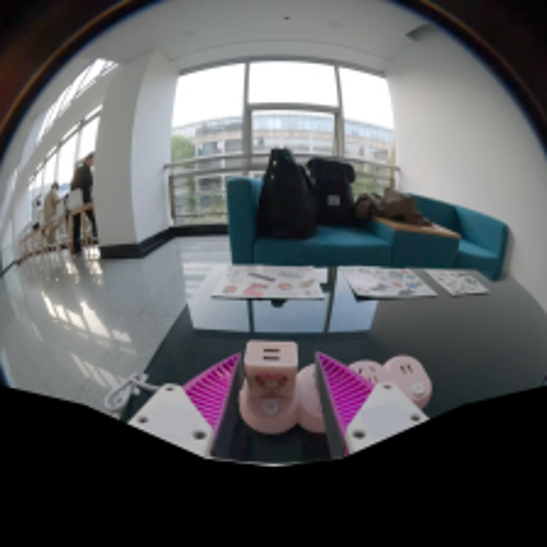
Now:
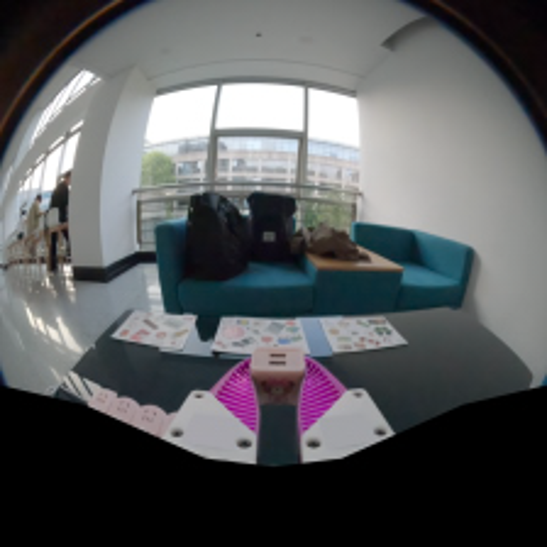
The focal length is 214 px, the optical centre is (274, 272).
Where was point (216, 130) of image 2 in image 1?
[249, 104]
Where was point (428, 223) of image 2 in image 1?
[466, 199]
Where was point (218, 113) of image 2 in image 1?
[249, 88]
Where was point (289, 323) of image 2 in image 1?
[404, 272]
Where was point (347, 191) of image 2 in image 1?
[385, 165]
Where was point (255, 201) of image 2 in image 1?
[315, 166]
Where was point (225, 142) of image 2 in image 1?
[260, 116]
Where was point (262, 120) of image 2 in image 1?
[296, 95]
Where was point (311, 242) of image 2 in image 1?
[382, 206]
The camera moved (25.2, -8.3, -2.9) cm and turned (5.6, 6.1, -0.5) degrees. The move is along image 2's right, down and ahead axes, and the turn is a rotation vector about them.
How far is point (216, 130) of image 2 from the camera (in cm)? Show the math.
In image 1: (249, 104)
Lens distortion: too large to triangulate
Estimated depth: about 249.2 cm
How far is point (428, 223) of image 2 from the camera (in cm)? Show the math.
In image 1: (466, 199)
Lens distortion: too large to triangulate
Estimated depth: about 141.2 cm
